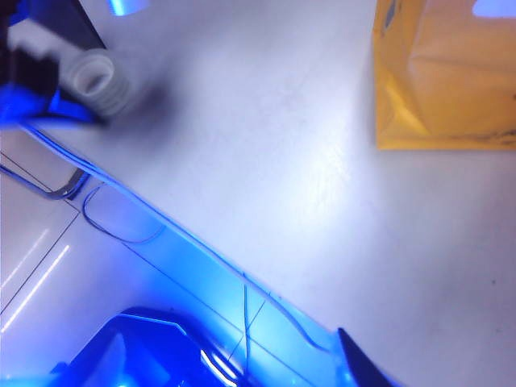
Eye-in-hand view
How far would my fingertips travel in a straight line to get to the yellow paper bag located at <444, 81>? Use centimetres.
12.8cm.
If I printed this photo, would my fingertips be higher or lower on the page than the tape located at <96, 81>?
Lower.
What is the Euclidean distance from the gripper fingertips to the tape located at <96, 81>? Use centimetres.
24.3cm.
